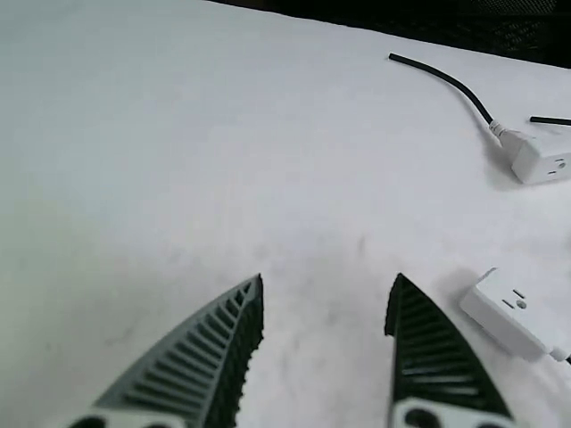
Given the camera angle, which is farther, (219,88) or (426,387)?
(219,88)

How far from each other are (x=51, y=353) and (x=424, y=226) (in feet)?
0.71

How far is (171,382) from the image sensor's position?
0.281 feet

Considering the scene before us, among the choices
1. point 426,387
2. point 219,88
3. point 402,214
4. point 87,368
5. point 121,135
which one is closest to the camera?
point 426,387

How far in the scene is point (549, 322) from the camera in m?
0.20

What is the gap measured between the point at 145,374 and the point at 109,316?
0.463 feet

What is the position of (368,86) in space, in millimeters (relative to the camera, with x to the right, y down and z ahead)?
(71, -95, 313)

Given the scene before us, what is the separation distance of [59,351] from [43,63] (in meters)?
0.23

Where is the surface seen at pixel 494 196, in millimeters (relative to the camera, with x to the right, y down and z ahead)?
(141, -8, 264)

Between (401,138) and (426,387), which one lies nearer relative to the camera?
(426,387)

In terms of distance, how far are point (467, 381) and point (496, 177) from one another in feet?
0.74

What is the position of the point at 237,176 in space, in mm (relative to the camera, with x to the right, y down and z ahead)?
(-26, -22, 264)

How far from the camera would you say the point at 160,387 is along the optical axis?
0.276 feet

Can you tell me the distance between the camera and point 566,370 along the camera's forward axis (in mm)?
206

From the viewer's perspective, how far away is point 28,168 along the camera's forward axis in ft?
0.86

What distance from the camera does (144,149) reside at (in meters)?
0.27

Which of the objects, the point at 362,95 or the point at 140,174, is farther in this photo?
the point at 362,95

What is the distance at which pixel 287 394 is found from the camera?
0.20m

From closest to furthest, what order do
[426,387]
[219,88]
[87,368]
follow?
[426,387] → [87,368] → [219,88]

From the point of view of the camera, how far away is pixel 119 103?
0.29 metres

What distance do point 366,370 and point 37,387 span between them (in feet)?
0.52

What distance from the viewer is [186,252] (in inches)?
9.19

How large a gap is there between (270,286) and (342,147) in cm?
11.3
